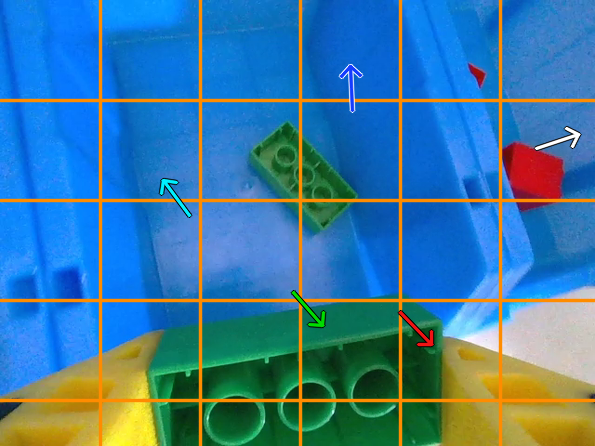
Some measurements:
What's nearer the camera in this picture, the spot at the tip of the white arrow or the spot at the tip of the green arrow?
The spot at the tip of the green arrow.

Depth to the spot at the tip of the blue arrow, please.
7.9 in.

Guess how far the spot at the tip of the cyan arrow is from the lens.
8.8 in.

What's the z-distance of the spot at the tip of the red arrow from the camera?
3.2 in.

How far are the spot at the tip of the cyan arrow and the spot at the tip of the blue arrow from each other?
5.1 in.

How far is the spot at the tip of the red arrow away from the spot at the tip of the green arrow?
1.0 in.

